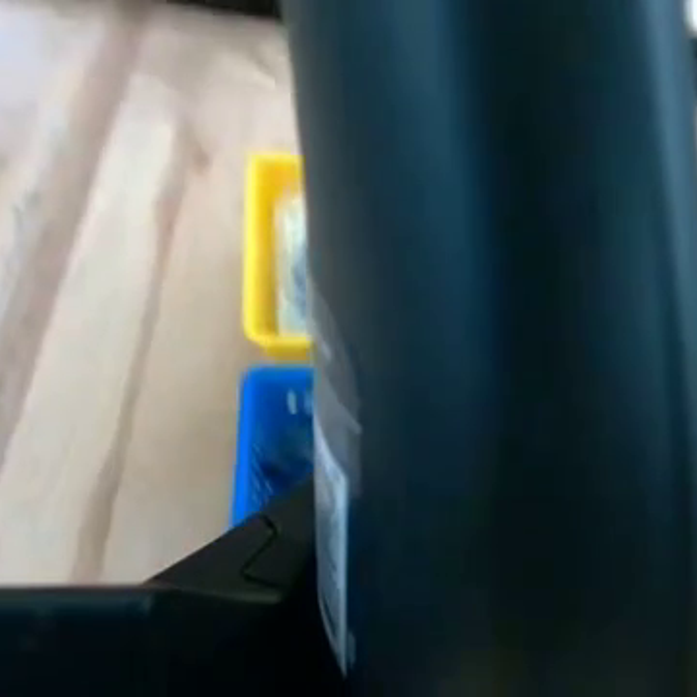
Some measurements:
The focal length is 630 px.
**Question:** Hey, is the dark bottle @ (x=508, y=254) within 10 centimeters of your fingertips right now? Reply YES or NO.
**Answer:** YES.

